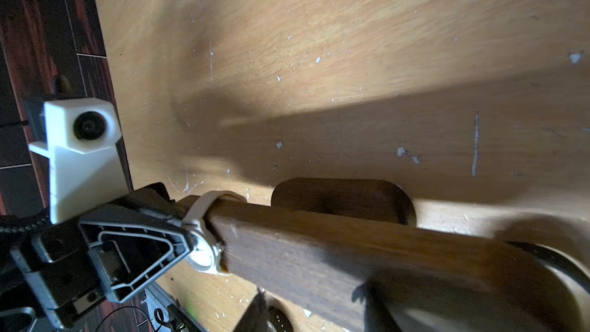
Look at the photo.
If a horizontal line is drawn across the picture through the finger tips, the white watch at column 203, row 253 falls above it.
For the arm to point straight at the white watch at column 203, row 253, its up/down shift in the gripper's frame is 3 centimeters down.
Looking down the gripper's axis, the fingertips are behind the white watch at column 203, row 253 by 6 centimeters.
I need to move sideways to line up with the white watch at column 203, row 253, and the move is 7 centimeters left.
